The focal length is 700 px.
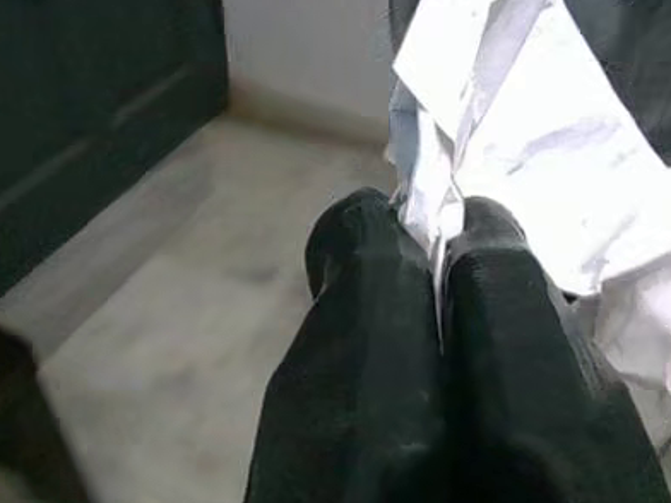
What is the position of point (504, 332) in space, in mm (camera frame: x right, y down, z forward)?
(16, 8, 66)

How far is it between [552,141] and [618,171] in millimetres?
14

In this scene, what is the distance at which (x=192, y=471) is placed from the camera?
924 millimetres

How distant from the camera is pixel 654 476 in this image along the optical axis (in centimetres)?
6.2

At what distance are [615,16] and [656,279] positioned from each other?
375 millimetres

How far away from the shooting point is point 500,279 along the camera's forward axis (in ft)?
0.235

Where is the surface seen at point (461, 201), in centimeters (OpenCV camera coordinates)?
(1.6, -0.6, 8.7)

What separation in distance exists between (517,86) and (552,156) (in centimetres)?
1.5

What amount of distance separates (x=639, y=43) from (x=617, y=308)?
38.4cm

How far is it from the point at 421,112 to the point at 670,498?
0.051 meters

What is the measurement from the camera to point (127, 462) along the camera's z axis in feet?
3.068

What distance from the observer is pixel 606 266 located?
0.116 meters

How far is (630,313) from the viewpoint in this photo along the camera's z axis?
0.118m

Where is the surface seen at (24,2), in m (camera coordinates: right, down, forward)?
(-0.458, -0.367, 1.012)

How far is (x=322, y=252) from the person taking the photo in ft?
0.274

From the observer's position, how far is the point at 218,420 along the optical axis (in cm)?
97.5

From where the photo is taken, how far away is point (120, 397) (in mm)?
1005

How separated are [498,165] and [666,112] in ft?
1.309
